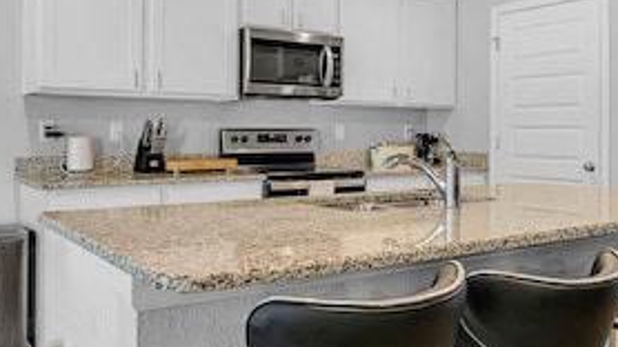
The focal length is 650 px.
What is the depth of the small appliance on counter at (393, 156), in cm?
507.8
